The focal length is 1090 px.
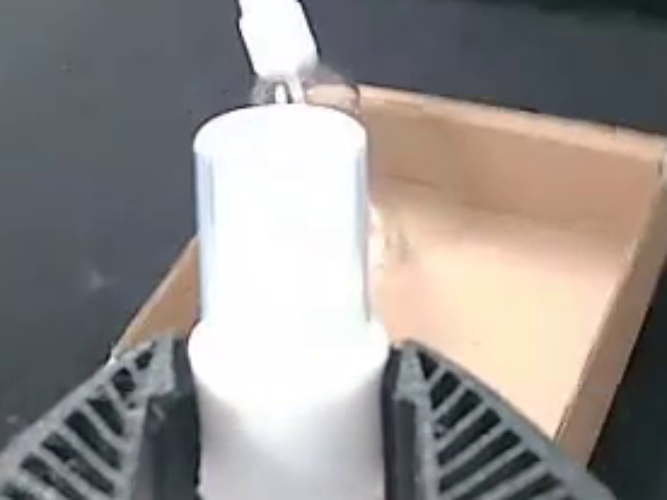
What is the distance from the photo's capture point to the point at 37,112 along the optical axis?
541mm

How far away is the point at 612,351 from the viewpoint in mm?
358

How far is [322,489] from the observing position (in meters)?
0.127

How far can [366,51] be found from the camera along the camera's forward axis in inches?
20.20

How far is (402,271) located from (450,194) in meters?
0.039

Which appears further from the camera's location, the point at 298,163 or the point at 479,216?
the point at 479,216

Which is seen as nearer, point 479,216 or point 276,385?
point 276,385

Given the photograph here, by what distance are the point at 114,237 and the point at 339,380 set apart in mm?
365

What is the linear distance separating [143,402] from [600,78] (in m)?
0.384

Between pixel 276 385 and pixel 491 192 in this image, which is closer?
pixel 276 385

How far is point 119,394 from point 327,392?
22mm

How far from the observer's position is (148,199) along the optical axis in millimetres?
484

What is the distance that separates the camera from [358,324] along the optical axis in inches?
4.90

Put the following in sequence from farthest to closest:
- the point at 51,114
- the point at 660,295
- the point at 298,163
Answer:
the point at 51,114
the point at 660,295
the point at 298,163

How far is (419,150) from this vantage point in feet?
1.420

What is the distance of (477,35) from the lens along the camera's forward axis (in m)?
0.501

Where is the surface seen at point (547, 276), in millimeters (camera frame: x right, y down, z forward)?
(79, 10, 409)

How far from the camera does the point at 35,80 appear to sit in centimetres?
55.7

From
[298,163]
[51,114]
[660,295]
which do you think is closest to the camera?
[298,163]

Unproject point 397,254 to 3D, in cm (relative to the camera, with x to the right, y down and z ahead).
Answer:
(2.5, 0.2, 43.3)

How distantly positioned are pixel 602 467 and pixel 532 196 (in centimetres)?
10.6

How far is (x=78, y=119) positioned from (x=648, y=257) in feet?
0.937

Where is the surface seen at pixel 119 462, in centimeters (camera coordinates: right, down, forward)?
(-2.1, 2.1, 10.8)
